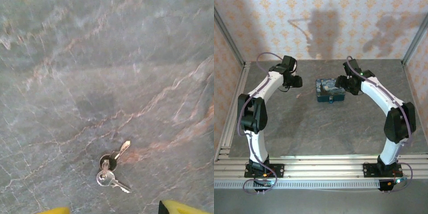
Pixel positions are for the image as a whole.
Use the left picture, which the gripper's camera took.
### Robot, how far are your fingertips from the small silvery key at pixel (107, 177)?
Roughly 7.5 cm

